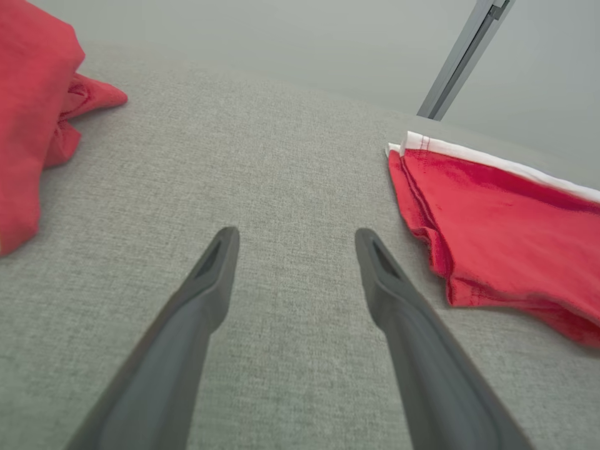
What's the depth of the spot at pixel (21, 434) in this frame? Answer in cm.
10 cm
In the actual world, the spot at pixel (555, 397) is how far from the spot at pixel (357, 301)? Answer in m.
0.11 m
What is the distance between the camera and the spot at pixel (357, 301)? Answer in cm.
16 cm
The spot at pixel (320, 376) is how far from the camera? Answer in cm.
13 cm
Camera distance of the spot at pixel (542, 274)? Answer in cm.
17 cm
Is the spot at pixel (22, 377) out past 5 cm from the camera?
yes
